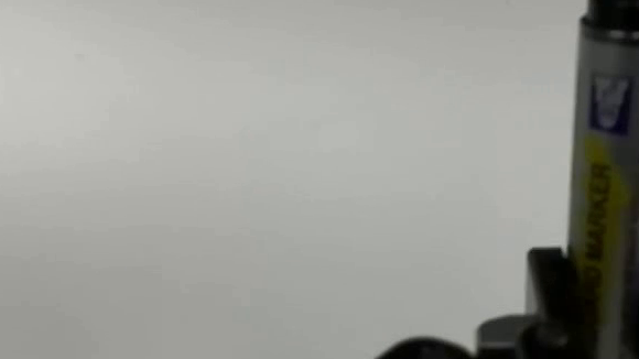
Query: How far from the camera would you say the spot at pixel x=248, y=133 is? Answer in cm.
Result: 37.3 cm
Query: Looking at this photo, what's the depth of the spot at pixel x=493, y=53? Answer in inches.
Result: 14.8 in
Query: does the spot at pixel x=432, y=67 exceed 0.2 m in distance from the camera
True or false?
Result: True
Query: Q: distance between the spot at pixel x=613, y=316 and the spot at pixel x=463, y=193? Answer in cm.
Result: 20.7 cm
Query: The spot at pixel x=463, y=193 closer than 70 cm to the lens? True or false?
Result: True
